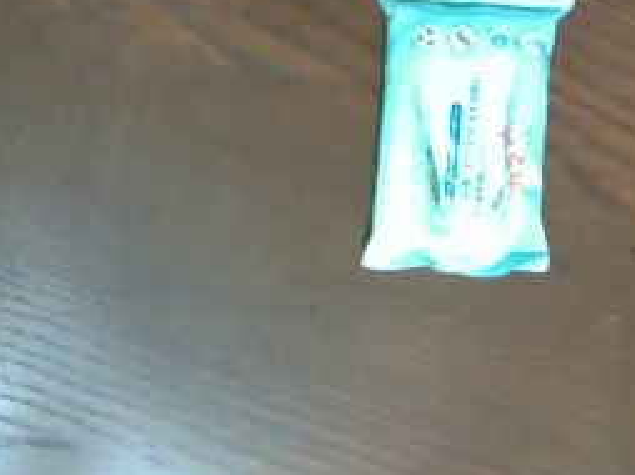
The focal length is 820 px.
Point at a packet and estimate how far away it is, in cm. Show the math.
Pixel: (456, 216)
Edges: (383, 122), (545, 134)
Apparent size = √((545 - 383)² + (134 - 122)²) = 162 px
Actual size ≈ 7.1 cm
Distance = focal length × actual size / apparent size = 820 × 7.1 / 162 = 35.9 cm
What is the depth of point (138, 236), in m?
0.36
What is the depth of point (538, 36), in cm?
35.4
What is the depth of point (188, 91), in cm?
36.1
